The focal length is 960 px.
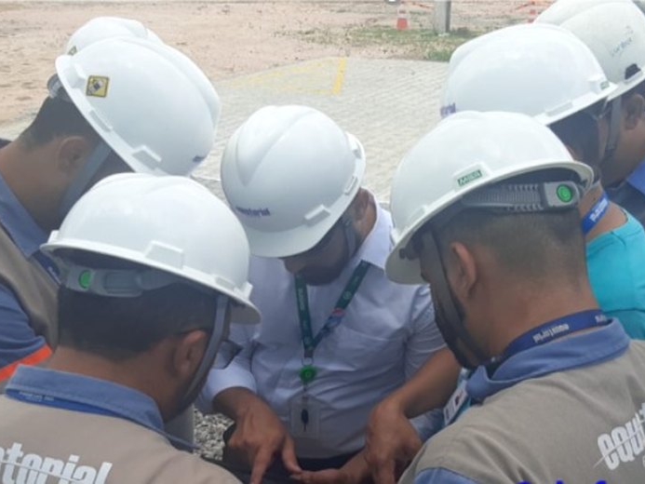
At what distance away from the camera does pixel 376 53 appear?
1884cm

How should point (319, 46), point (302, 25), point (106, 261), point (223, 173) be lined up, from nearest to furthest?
point (106, 261)
point (223, 173)
point (319, 46)
point (302, 25)

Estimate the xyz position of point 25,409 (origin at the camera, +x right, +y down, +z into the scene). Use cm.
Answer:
(-55, 31, 178)

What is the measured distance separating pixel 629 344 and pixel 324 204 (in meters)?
1.08

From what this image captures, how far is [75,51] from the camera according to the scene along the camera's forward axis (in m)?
3.14

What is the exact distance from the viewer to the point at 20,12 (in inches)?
1027

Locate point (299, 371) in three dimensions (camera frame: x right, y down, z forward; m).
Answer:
(-0.07, 0.38, 2.80)

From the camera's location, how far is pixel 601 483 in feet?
5.27

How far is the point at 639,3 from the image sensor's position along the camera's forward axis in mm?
12104

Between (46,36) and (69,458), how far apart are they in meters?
20.9

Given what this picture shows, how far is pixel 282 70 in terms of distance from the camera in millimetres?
16471

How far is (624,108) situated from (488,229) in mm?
1403

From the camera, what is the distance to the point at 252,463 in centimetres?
264

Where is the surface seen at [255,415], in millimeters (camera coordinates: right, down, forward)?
(-190, 491, 2721)

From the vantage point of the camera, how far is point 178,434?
314 centimetres

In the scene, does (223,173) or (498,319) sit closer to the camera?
(498,319)

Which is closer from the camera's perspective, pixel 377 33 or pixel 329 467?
pixel 329 467

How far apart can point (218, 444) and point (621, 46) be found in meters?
2.80

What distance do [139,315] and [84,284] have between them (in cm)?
14

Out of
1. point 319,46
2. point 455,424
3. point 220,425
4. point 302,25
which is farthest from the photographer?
point 302,25

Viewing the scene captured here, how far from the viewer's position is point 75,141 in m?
2.68

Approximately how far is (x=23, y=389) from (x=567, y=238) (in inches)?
42.1

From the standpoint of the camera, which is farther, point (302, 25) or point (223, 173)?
point (302, 25)
